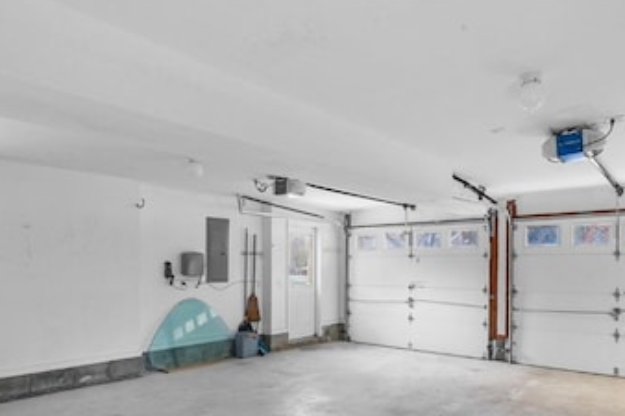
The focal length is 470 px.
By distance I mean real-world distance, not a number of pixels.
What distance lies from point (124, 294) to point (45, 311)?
855 mm

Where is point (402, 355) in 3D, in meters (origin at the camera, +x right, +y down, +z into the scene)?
(1.43, 2.33, 7.08)

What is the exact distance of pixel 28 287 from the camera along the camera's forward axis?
16.9 ft

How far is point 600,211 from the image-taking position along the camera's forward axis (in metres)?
5.90

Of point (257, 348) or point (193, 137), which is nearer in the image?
point (193, 137)

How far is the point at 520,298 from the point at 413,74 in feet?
16.1

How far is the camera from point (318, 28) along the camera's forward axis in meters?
2.29

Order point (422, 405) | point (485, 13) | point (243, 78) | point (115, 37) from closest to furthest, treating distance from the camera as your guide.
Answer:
point (485, 13) < point (115, 37) < point (243, 78) < point (422, 405)

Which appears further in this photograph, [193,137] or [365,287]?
[365,287]

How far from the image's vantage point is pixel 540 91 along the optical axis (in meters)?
2.66

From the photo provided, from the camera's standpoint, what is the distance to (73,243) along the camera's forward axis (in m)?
5.52

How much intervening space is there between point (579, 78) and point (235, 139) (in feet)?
6.81

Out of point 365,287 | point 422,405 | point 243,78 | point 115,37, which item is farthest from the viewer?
point 365,287

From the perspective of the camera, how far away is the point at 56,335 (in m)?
5.29

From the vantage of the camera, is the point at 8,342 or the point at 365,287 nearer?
the point at 8,342

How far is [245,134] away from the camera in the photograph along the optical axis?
10.0 ft

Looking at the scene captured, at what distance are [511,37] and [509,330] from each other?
5.30m

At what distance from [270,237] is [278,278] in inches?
26.2

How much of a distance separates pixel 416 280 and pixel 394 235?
0.88 m

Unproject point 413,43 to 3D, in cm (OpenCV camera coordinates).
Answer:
(52, -80, 238)

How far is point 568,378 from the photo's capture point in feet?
18.0

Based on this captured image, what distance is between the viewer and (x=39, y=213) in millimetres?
5310

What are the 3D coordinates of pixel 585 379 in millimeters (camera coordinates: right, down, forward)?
(3422, 2156, 5390)
